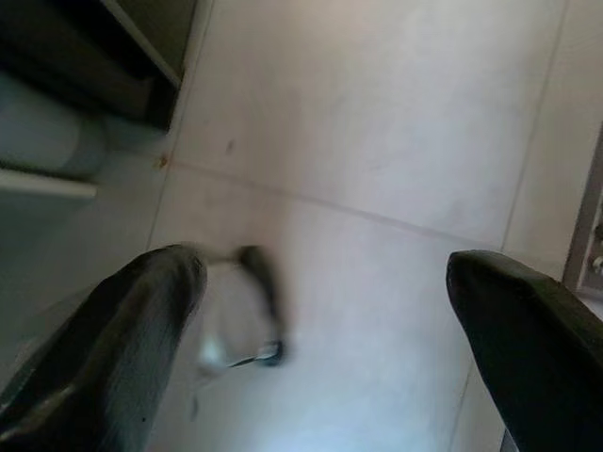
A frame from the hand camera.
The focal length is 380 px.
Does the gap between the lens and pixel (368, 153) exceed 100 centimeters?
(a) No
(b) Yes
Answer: (a) No
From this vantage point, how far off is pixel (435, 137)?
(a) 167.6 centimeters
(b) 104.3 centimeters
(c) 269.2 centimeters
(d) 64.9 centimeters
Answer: (d) 64.9 centimeters
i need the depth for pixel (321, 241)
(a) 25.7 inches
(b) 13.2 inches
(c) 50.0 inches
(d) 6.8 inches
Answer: (a) 25.7 inches
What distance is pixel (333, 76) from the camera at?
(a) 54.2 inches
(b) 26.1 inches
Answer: (b) 26.1 inches
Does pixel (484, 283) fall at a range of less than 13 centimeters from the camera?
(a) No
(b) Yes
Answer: (b) Yes
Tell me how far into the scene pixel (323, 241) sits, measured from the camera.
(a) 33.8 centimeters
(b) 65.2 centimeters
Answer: (b) 65.2 centimeters
